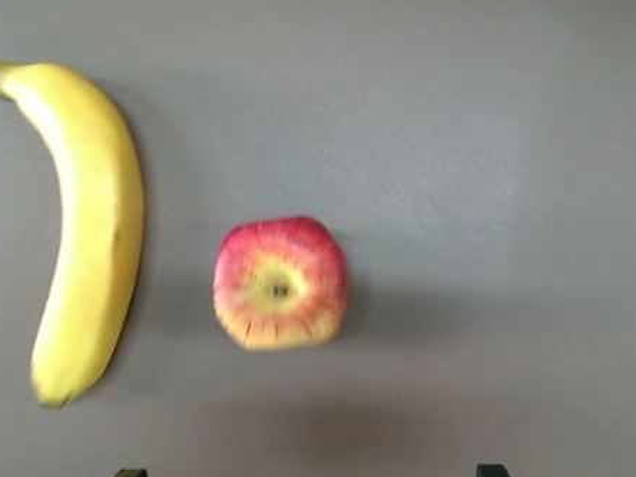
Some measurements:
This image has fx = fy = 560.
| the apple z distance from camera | 258 mm |
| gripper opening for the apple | 62 mm |
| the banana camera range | 281 mm |
